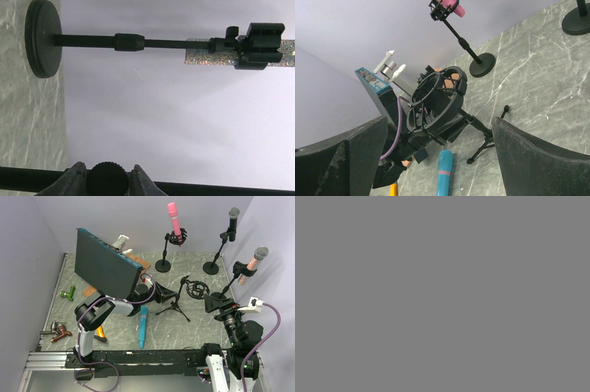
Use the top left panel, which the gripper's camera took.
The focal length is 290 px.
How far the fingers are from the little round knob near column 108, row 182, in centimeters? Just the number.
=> 0.9
